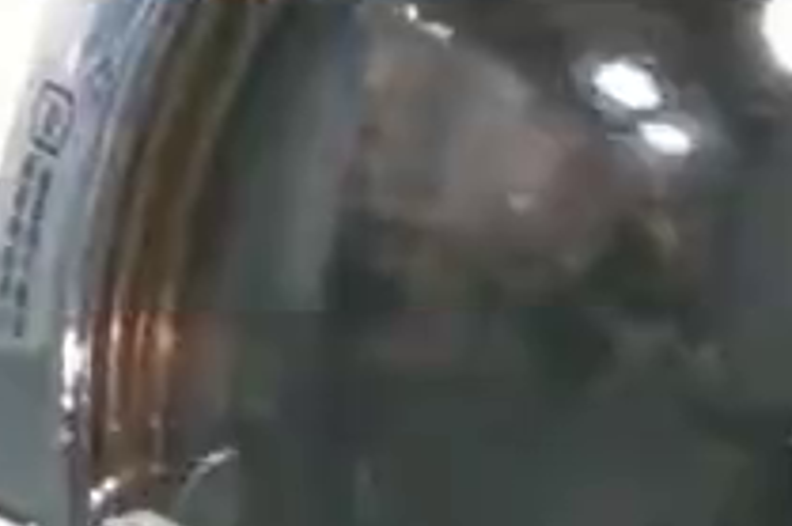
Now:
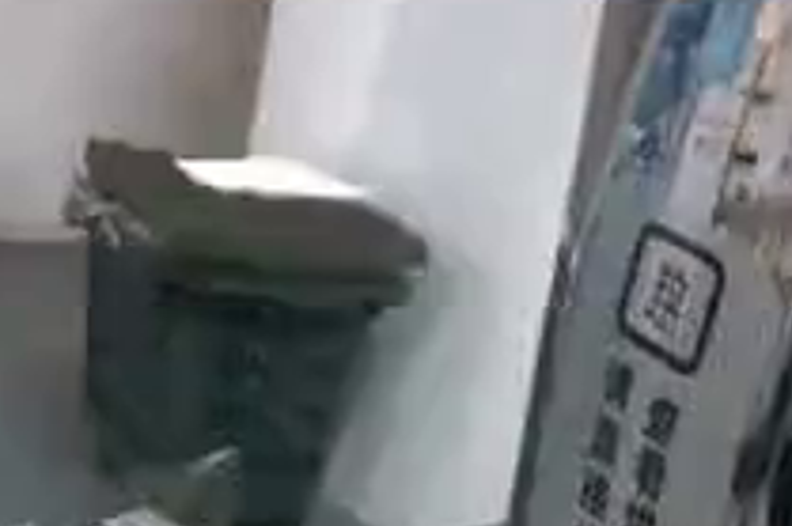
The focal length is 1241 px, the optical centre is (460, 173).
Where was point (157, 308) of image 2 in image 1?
out of view
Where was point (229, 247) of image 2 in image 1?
out of view
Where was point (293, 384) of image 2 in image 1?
out of view
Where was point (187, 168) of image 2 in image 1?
out of view
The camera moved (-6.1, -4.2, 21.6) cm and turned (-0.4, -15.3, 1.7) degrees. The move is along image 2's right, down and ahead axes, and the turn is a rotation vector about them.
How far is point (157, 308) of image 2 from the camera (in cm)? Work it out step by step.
Same point in image 1: out of view, so can't triangulate
Depth by eye ~ 149.1 cm
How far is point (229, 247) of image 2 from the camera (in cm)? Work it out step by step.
Same point in image 1: out of view, so can't triangulate
Depth by eye ~ 145.8 cm
